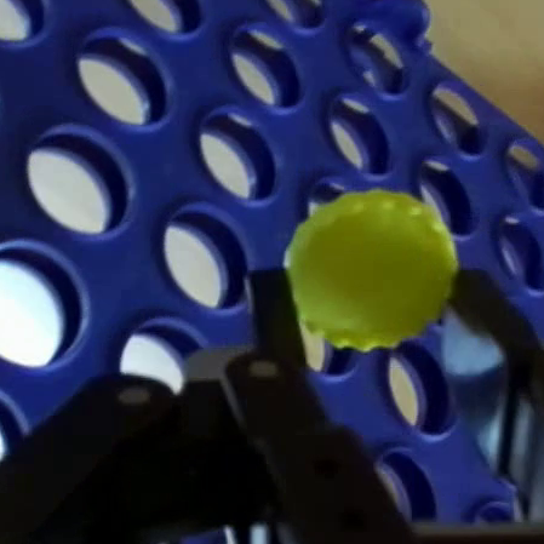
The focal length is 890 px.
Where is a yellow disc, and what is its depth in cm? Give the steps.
Location: (372, 250)
Opposite edges: (291, 282), (454, 256)
Span in the image = √((454 - 291)² + (282 - 256)²) = 165 px
Physical span ≈ 3.0 cm
Distance = focal length × physical span / span in the image = 890 × 3.0 / 165 = 16.2 cm
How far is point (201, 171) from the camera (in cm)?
20.0
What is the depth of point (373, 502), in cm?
9.2
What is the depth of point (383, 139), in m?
0.235
